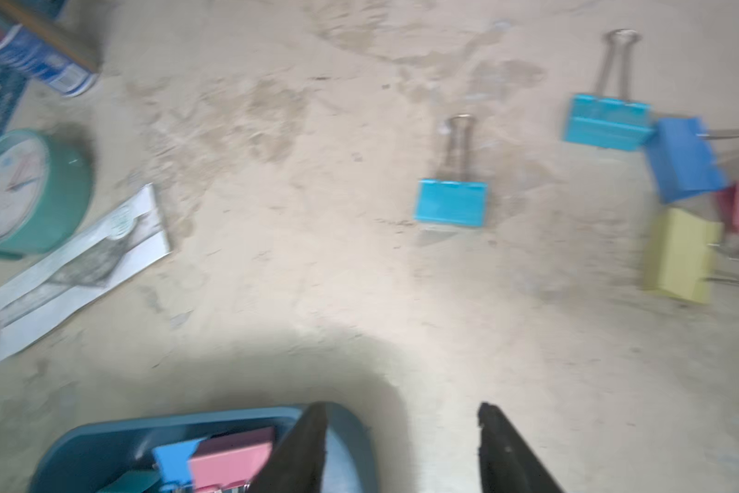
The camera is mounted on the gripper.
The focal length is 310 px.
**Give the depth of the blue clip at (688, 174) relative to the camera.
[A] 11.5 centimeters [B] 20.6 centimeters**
B

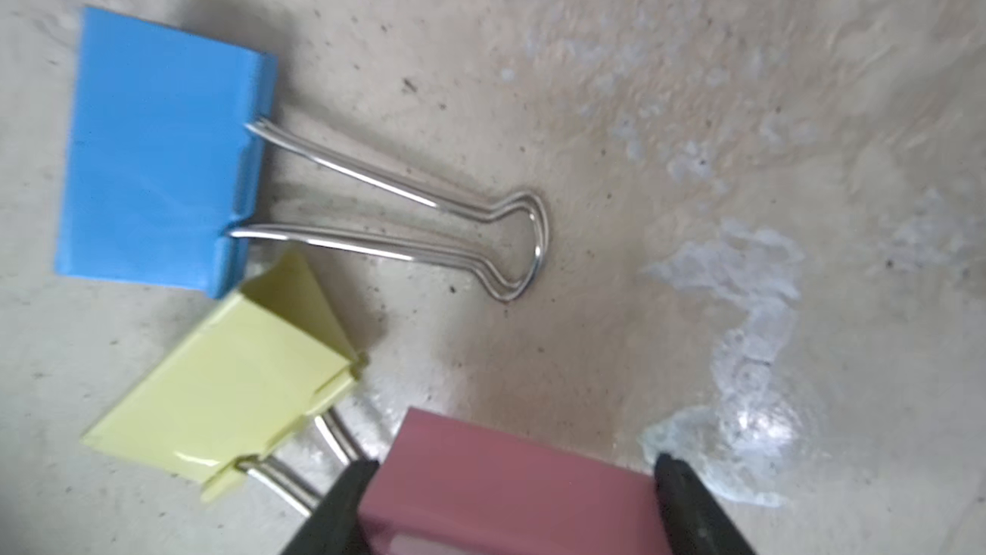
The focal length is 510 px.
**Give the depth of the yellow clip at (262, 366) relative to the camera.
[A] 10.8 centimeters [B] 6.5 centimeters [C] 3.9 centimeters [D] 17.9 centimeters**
A

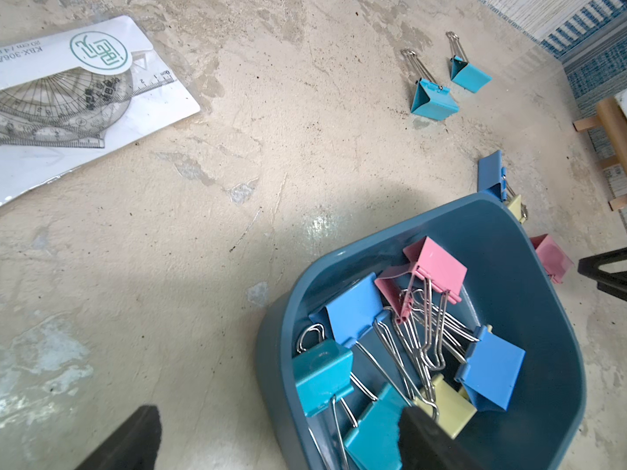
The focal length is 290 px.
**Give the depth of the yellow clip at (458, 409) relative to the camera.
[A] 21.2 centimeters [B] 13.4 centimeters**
A

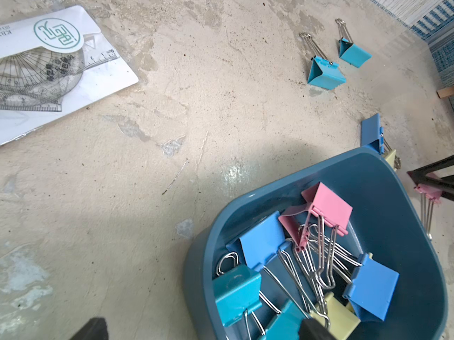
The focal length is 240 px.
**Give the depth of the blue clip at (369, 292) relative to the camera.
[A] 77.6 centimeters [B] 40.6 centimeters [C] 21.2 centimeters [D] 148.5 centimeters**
C

